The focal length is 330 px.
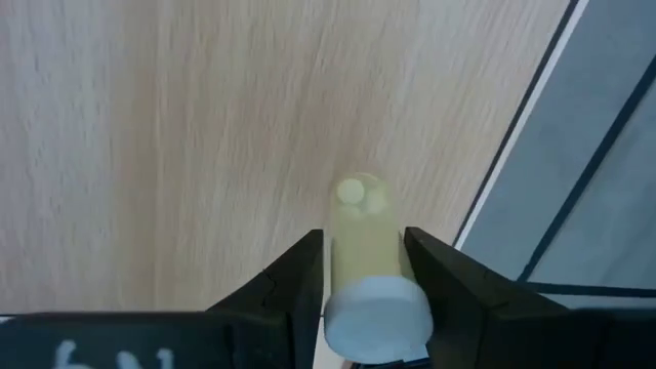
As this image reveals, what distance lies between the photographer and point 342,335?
78mm

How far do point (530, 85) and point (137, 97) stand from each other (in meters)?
0.144

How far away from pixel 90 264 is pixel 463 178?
15.3 cm

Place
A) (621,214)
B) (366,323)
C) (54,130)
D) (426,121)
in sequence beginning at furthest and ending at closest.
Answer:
(621,214)
(426,121)
(54,130)
(366,323)

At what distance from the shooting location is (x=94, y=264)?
123 millimetres

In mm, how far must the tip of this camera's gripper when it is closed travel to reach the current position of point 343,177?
32

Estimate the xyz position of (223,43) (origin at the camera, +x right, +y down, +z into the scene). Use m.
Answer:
(-0.033, -0.043, 0.100)

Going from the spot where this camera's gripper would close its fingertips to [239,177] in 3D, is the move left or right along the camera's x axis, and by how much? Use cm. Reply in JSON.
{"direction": "left", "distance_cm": 4.4}

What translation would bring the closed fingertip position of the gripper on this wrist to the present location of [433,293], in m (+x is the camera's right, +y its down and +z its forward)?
(0.013, 0.007, -0.030)

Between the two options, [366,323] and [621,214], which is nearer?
[366,323]

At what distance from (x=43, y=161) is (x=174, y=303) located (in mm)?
72

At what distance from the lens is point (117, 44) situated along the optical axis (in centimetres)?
9.4

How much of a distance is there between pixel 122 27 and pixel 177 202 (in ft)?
0.189

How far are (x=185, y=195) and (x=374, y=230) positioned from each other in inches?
2.72

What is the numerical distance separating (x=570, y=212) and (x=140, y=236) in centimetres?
121.2

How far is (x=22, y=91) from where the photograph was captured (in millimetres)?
94

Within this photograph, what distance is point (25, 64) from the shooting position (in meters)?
0.091

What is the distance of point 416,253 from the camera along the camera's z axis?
90 mm

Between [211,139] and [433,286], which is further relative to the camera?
[211,139]

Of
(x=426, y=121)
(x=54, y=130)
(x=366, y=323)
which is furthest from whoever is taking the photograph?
(x=426, y=121)

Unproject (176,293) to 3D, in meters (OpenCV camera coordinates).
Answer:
(-0.065, 0.045, 0.138)

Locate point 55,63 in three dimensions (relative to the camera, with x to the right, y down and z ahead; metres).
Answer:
(-0.078, -0.035, 0.093)

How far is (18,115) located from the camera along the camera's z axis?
96 mm

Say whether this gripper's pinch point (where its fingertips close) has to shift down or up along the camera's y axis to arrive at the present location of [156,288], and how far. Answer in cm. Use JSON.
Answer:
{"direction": "down", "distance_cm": 2.3}

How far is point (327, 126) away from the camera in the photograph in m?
0.120

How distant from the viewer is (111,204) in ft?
0.375
